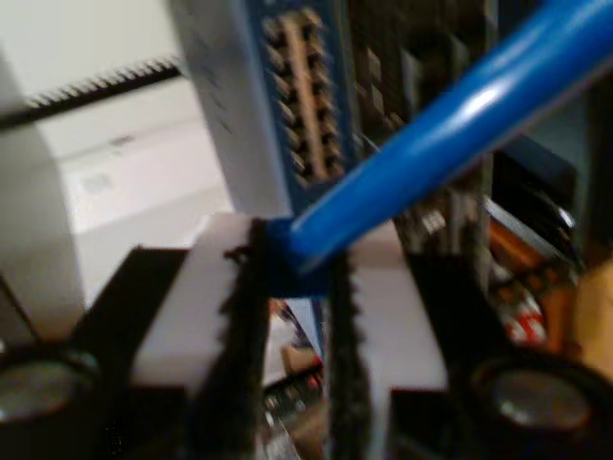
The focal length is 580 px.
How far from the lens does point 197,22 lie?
0.377m

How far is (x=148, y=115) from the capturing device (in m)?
2.779

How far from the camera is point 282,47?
0.284 meters

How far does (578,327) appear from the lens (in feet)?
5.858

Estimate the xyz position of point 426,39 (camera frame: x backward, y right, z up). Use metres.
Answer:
(-0.306, 0.059, 0.098)

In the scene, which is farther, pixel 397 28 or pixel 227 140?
pixel 227 140

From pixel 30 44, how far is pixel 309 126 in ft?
7.900

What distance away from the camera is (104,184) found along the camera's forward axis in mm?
2838

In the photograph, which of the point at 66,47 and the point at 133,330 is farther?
the point at 66,47

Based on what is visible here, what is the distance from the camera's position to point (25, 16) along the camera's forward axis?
7.525 ft

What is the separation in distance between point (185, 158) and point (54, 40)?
79.5 cm

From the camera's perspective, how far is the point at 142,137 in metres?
2.806

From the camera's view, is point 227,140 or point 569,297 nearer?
point 227,140

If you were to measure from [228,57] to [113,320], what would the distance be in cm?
28.8

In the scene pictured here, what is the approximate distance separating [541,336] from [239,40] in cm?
170.8

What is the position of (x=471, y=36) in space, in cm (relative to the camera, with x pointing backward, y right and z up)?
(-31.0, 8.4, 10.1)

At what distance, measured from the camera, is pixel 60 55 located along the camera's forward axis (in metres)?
2.381
